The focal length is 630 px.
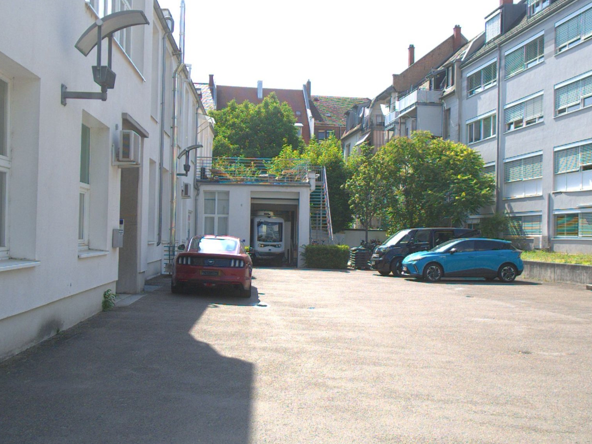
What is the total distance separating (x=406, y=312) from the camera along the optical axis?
12728 mm

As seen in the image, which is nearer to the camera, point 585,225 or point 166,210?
point 166,210

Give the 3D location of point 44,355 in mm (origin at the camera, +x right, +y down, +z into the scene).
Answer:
(-2885, 1466, 7100)

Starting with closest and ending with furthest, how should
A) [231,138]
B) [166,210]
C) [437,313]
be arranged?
[437,313] < [166,210] < [231,138]

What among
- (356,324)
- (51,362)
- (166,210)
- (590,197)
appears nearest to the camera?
(51,362)

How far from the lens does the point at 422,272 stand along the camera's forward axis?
22.4m

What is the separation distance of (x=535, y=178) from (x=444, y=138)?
39.3ft

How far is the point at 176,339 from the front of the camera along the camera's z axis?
8485 mm

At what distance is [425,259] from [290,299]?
29.0 feet

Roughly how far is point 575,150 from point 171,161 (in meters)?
20.1

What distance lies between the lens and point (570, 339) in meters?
9.91

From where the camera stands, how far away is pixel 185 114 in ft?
91.5

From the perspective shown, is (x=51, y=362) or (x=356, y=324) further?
(x=356, y=324)

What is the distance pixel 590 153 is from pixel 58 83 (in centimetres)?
2774

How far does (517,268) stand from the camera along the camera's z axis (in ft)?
74.7

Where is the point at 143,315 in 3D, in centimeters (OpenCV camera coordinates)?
(-263, 154, 1074)

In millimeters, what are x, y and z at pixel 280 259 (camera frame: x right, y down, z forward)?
(-842, 1872, 33117)

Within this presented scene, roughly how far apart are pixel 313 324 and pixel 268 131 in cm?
5200

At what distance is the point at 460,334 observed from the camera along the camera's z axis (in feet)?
33.3

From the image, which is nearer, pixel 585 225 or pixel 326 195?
pixel 585 225

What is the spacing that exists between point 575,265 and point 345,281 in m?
7.96

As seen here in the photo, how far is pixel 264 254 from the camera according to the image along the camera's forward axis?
32.6m

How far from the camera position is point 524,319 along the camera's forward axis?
476 inches
